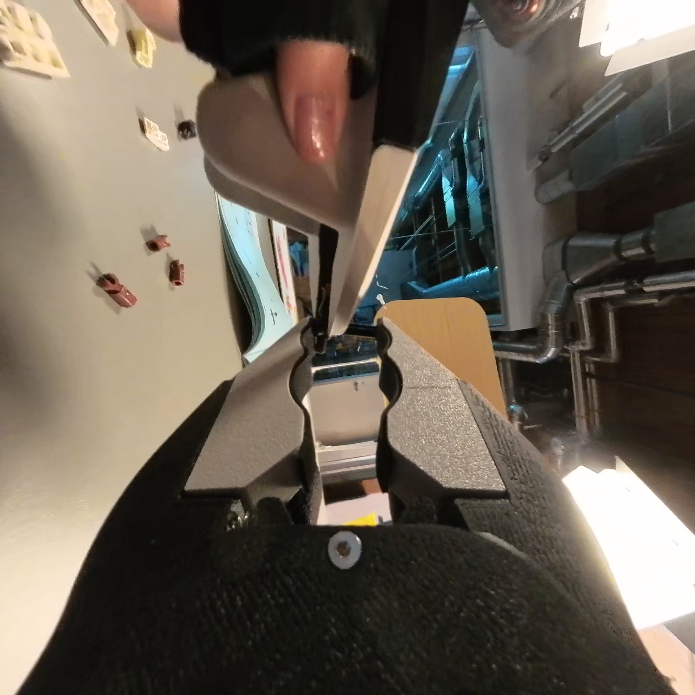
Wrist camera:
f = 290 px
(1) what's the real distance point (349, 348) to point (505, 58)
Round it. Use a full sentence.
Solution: distance from point (349, 348) to point (505, 58) is roughly 357 centimeters
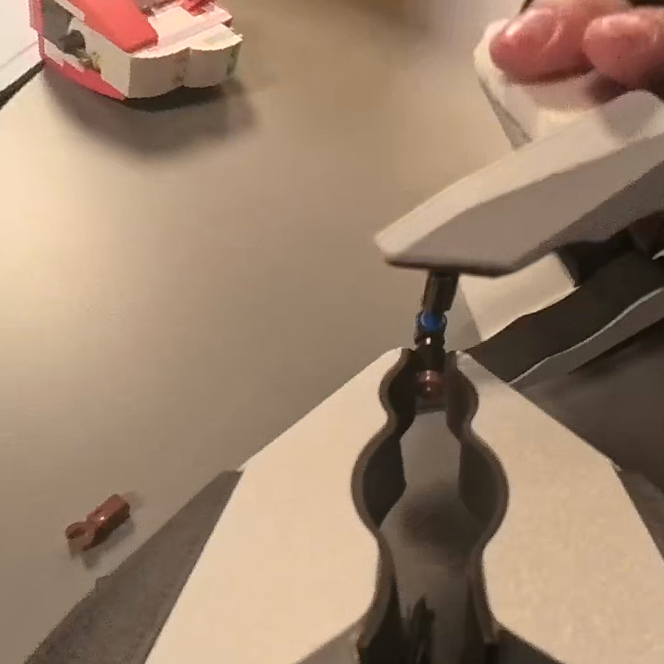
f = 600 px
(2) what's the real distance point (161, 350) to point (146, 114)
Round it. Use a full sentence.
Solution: distance from point (161, 350) to point (146, 114) is roughly 11 centimeters
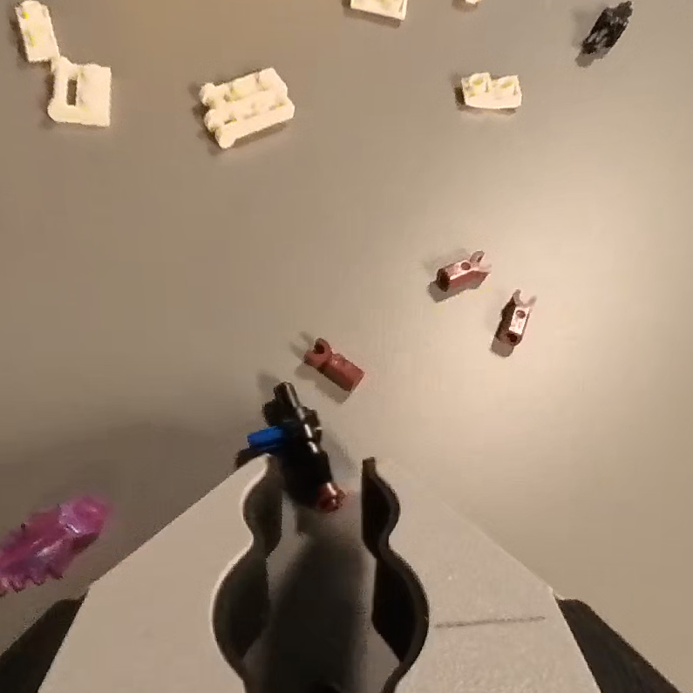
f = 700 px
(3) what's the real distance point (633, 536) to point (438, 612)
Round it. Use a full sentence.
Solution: distance from point (633, 536) to point (438, 612) is roughly 9 centimeters
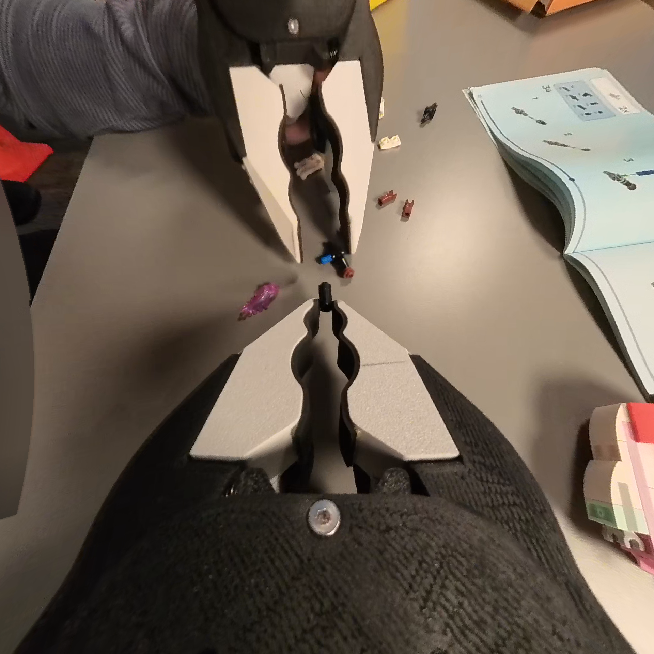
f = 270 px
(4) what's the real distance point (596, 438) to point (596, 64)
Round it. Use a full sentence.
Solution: distance from point (596, 438) to point (596, 64) is roughly 35 centimeters
